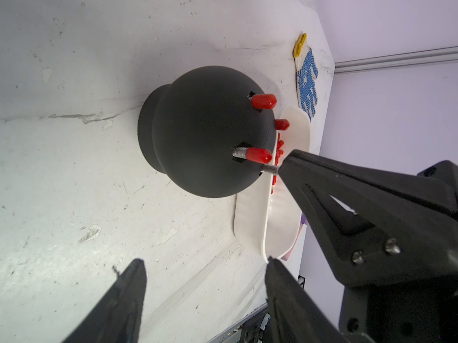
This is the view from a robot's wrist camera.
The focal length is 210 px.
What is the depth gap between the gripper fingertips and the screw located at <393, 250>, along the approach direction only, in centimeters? About 1.0 centimeters, forward only.
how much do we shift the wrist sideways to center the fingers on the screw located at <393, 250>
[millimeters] 89 millimeters right to line up with the screw located at <393, 250>.
